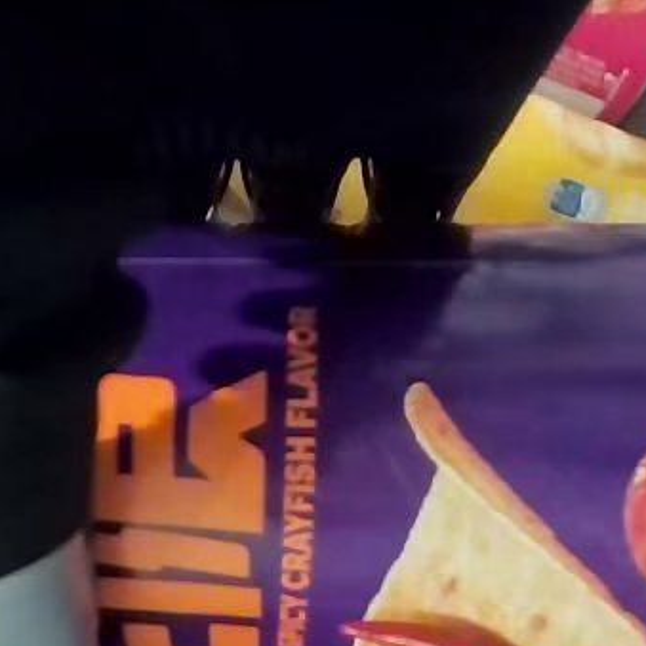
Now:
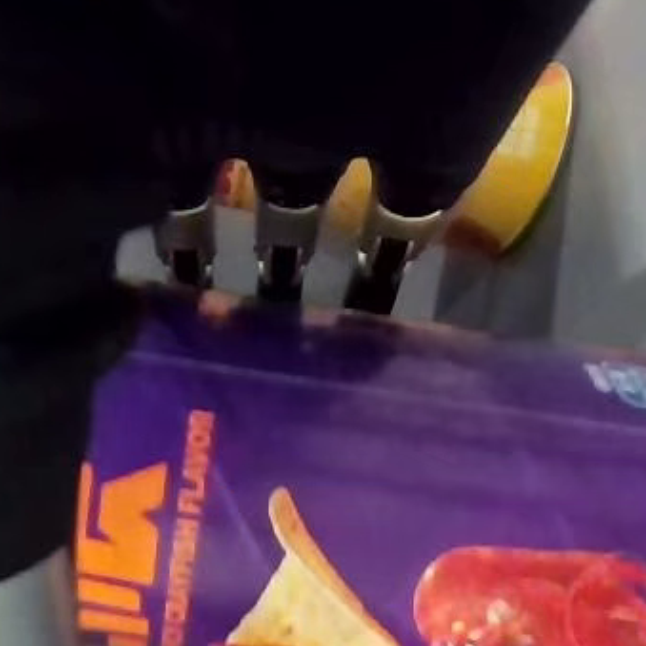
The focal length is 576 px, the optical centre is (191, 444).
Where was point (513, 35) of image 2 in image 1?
on the gripper
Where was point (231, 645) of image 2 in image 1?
moved
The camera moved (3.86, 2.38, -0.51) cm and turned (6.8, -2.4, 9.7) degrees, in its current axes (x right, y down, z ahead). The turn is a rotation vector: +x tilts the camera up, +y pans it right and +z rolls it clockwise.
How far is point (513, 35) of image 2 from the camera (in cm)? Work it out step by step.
Match in image 1: it moves with the camera, so can't triangulate
Depth by eye ≈ 5.7 cm
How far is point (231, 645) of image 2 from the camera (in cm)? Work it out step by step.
Match in image 1: it moved, so can't triangulate
Depth by eye ≈ 8.3 cm
